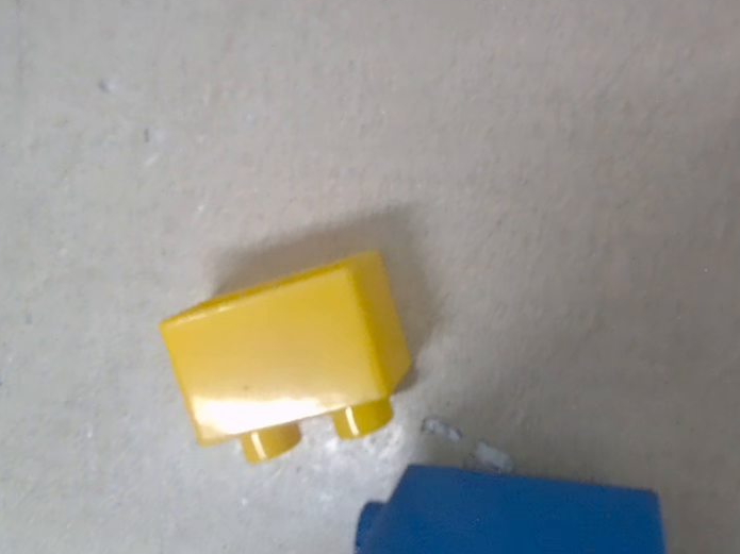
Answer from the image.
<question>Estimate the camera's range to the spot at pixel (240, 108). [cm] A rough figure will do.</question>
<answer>~12 centimeters</answer>
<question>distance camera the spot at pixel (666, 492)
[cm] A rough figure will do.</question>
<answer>~11 centimeters</answer>
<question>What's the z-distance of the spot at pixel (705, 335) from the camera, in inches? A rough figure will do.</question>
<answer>~4 inches</answer>
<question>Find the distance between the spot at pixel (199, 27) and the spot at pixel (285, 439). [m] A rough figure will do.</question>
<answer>~0.06 meters</answer>
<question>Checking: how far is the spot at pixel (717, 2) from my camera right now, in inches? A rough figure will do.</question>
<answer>~4 inches</answer>
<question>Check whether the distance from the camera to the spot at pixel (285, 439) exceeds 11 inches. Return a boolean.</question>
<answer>false</answer>
